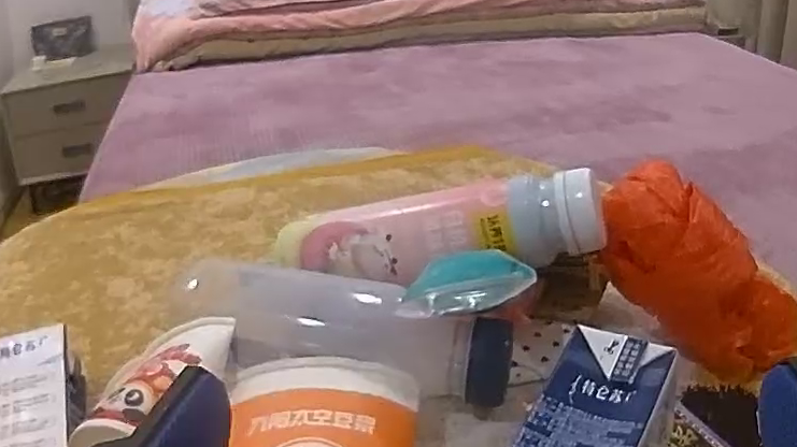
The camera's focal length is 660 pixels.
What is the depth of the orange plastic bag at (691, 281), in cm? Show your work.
Actual span: about 5.7 cm
Edge pixels: (656, 317), (741, 232)
Span in the image = sqrt((741 - 656)^2 + (317 - 232)^2) = 120 px
Depth = focal length * actual span / span in the image = 660 * 5.7 / 120 = 31.4 cm
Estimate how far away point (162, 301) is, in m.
0.355
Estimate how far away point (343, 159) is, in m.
0.529
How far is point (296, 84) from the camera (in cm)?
138.6
